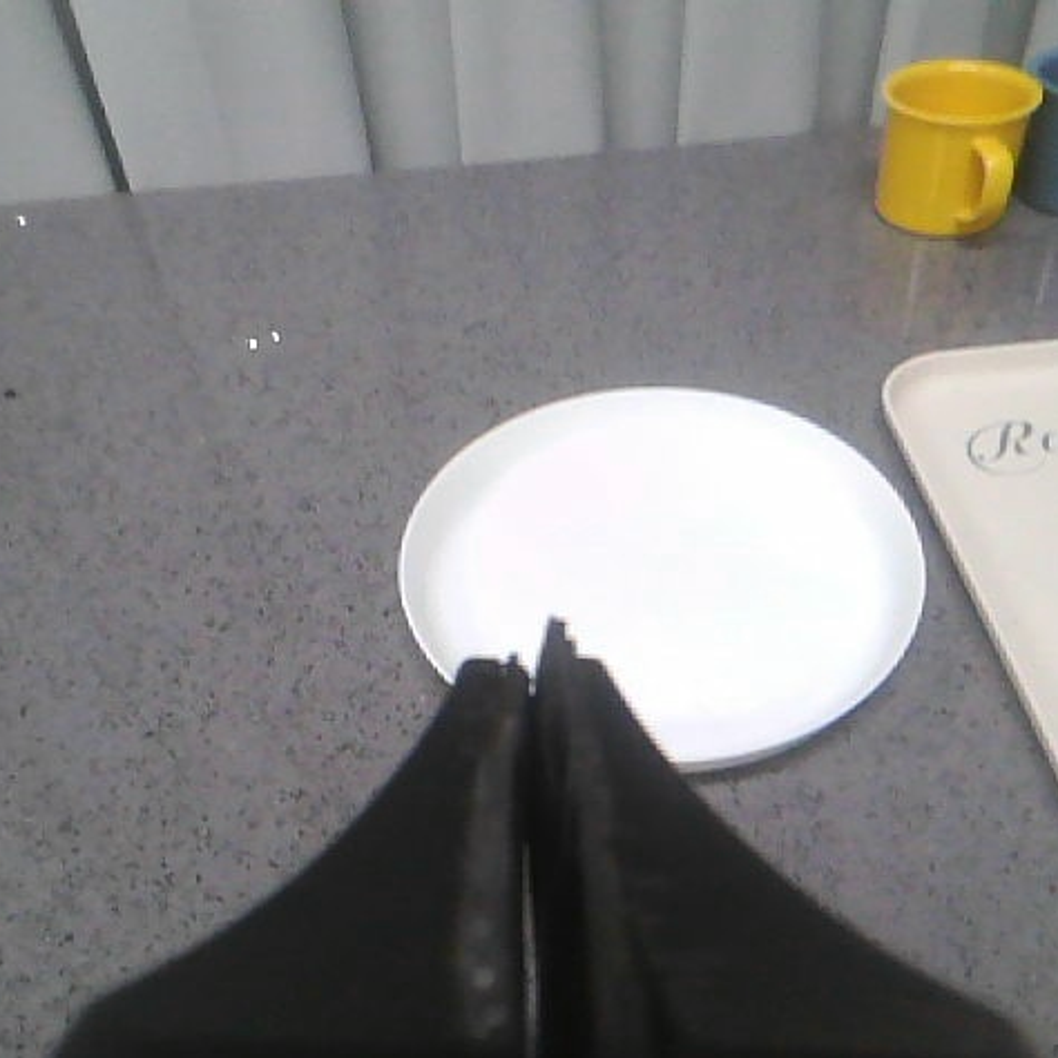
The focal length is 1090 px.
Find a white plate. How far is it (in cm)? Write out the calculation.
Location: (722, 552)
Endpoints: (434, 477), (903, 651)
Size in pixels = sqrt((903 - 434)^2 + (651 - 477)^2) = 500 px
True size: about 18.5 cm
Depth = focal length * true size / size in pixels = 1090 * 18.5 / 500 = 40.3 cm
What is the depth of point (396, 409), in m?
0.503
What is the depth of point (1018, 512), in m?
0.417
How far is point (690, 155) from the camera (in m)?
0.676
